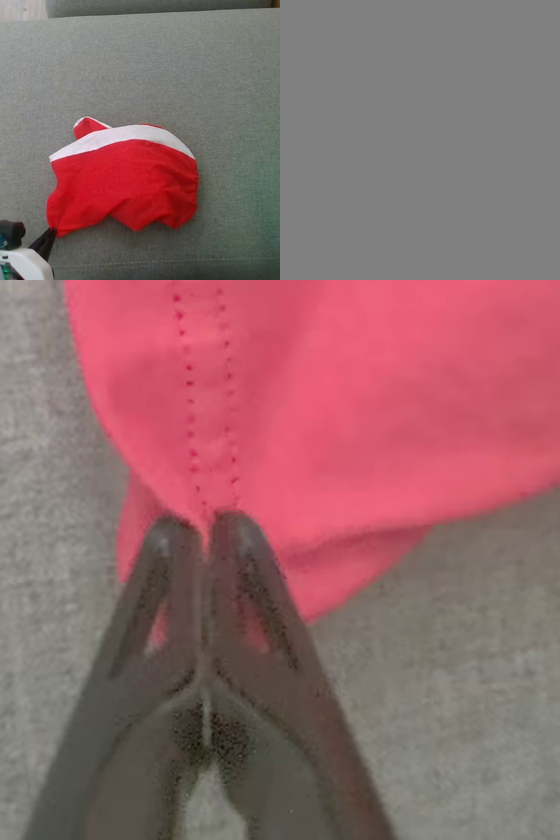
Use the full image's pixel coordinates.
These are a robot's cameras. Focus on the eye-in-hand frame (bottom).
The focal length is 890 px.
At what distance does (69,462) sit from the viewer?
115mm

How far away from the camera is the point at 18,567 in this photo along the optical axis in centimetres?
11.3

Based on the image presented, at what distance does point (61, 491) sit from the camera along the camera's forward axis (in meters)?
0.115

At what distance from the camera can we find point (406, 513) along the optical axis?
4.77 inches

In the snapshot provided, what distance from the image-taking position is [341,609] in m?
0.126

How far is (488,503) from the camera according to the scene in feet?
0.414
